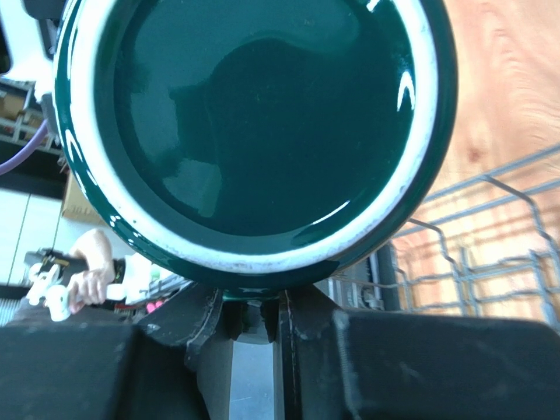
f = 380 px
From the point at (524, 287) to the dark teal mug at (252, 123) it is 34 cm.
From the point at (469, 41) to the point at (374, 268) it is 28 cm.
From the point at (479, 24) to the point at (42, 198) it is 406 cm.
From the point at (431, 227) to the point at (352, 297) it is 12 cm.
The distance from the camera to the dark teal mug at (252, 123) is 9 cm.
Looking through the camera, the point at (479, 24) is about 42 cm away.
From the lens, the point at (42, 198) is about 356 cm away.
